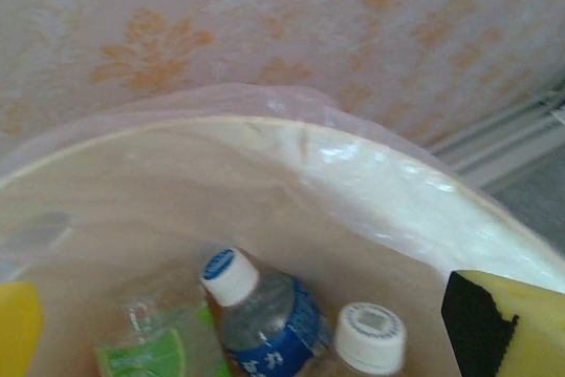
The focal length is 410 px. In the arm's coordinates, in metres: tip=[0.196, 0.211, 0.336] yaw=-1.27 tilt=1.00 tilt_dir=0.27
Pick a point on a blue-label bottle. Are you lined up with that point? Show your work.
Blue-label bottle: pixel (266, 322)
Where the gripper would land, going straight down: (230, 355)
Gap right in the picture ~ 0.022 m
Gap up in the picture ~ 0.016 m
Picture right, in the arm's axes = (cos(yaw), sin(yaw)) = (cos(-1.27), sin(-1.27)) = (0.296, -0.955)
Picture up, in the arm's axes = (-sin(yaw), cos(yaw)) = (0.955, 0.296)
Move = gap right * picture right + gap up * picture up = 0.022 * (0.296, -0.955) + 0.016 * (0.955, 0.296) = (0.022, -0.016) m
New position = tip + move = (0.196, 0.211) + (0.022, -0.016) = (0.218, 0.195) m
Length of the move = sqrt(0.022**2 + (-0.016)**2) = 0.027 m
Lined up (within 0.02 m)? 0.027 >= 0.02, so no
